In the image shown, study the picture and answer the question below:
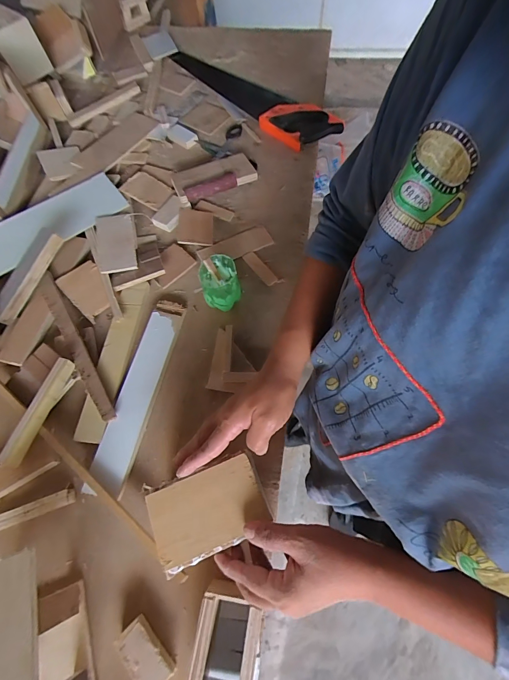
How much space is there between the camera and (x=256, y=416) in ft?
1.02

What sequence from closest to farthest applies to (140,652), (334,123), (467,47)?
(467,47), (140,652), (334,123)

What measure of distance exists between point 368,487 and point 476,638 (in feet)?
0.39

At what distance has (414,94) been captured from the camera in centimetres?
21.1

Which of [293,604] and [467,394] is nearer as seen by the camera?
[467,394]

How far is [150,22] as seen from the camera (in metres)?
0.86

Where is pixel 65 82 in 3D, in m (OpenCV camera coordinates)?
(-0.450, -0.611, 0.759)

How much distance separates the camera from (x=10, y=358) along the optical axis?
470mm

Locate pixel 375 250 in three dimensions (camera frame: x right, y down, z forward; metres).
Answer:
(0.092, -0.067, 0.242)

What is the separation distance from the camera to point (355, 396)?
0.967ft

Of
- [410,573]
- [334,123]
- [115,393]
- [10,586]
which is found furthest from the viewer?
[334,123]

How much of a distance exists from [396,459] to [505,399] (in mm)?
112

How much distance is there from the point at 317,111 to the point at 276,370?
2.096ft

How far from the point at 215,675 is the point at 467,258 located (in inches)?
17.26

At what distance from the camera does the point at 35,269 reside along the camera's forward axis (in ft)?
1.60

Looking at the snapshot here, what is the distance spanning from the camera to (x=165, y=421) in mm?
443

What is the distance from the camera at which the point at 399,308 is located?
0.699 feet

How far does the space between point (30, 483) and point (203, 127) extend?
2.368 ft

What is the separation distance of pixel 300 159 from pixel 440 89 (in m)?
0.52

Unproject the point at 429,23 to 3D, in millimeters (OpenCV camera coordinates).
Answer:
(115, -208, 211)

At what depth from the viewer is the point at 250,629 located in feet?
0.98

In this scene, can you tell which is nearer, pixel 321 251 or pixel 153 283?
pixel 321 251

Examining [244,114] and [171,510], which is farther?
[244,114]
